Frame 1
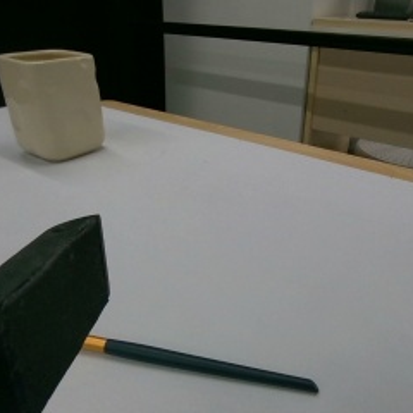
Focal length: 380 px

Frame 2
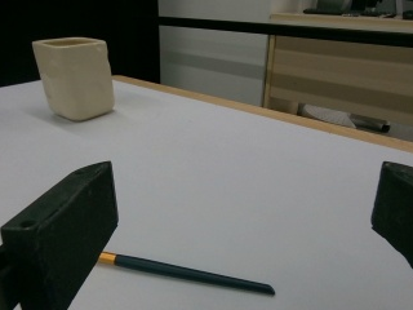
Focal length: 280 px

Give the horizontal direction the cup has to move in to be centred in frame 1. Right
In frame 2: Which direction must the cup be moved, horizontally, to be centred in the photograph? Right
